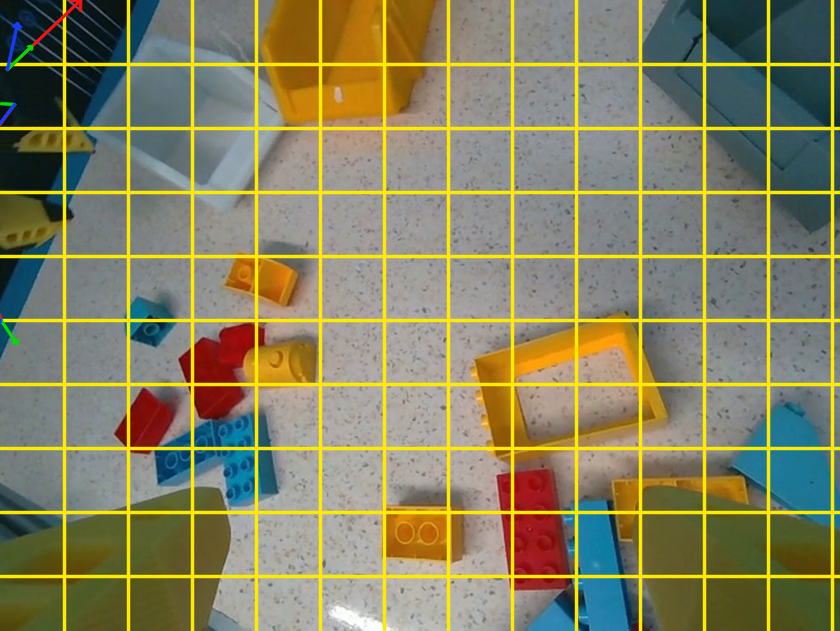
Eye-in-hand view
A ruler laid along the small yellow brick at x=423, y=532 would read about 5.1cm.
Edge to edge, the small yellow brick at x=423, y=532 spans 3.1cm.
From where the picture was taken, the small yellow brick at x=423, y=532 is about 31.5cm away.
